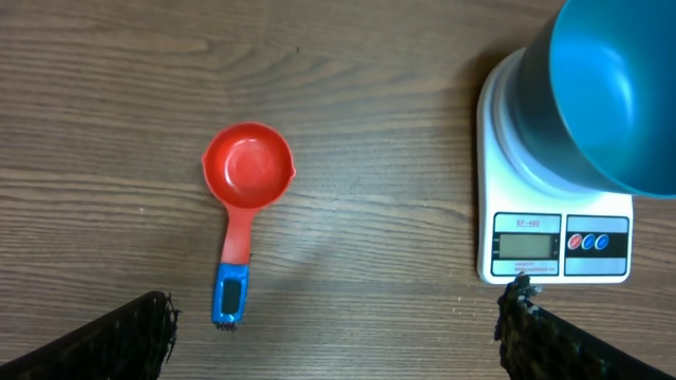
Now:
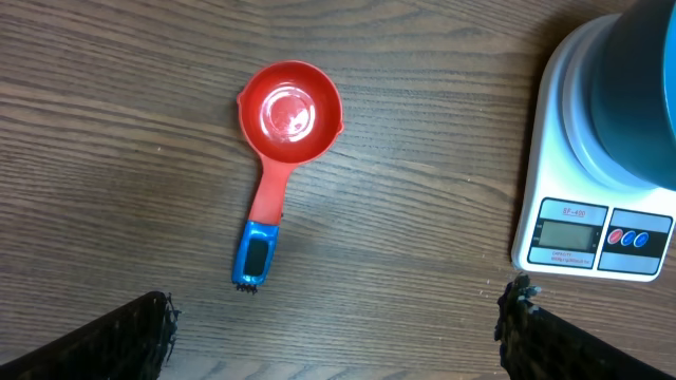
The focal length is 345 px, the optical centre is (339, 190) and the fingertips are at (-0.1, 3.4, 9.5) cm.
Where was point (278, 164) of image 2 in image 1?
[242, 210]
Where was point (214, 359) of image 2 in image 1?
out of view
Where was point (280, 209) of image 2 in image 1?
[248, 250]
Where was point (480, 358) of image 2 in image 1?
[463, 376]
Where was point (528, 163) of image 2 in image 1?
[478, 183]
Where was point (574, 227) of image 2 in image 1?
[531, 237]
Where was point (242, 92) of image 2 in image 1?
[205, 153]
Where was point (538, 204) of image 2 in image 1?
[491, 219]
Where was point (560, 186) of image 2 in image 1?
[509, 200]
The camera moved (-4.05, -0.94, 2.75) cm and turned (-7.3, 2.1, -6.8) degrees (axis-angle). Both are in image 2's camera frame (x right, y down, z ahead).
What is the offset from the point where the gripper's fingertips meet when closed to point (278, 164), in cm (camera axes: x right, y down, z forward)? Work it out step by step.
Match in image 1: (242, 210)
Lens distortion: small
Corrected for the turn = (242, 210) rotated by (7.3, -2.1, 6.8) degrees = (229, 153)
Parallax in x = 229 − 278 = -49 px
Pixels from centre = 229 − 339 = -110 px
Depth = (focal length × move right − pixels from centre × move ahead) / parallax = (345 × (-4.05) − (-110) × 2.75) / (-49) = (-1397.25 − (-302.5)) / (-49) = -1094.75 / (-49) = 22.3 cm
Right of the camera = (x − centre x) × depth / focal length = (278 − 339) × 22.3 / 345 = -3.9 cm
Down from the camera = (y − centre y) × depth / focal length = (164 − 190) × 22.3 / 345 = -1.7 cm
From the fingertips = (right, down, depth) − fingertips = (-3.9, -1.7, 22.3) − (-0.1, 3.4, 9.5) = (-3.8, -5.1, 12.8) cm
Would the fingertips close on that exact spot? no
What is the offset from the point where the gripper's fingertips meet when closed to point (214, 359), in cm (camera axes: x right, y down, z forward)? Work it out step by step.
Match in image 1: out of view, so can't triangulate
Estimated depth ≈ 23.8 cm
Right of the camera ≈ -8.7 cm
Down from the camera ≈ 11.8 cm
From the fingertips = (right, down, depth) − fingertips = (-8.7, 11.8, 23.8) − (-0.1, 3.4, 9.5) = (-8.6, 8.4, 14.3) cm
Would the fingertips close on that exact spot? no
